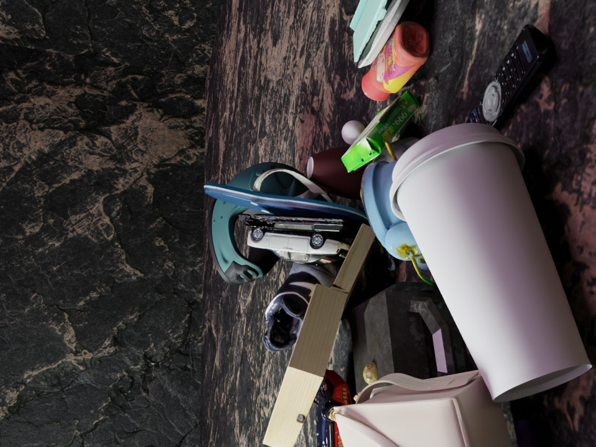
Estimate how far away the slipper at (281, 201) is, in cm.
93.5
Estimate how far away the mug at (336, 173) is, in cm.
93.5
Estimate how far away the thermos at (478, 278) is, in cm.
49.8
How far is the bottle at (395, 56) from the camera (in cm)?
79.4
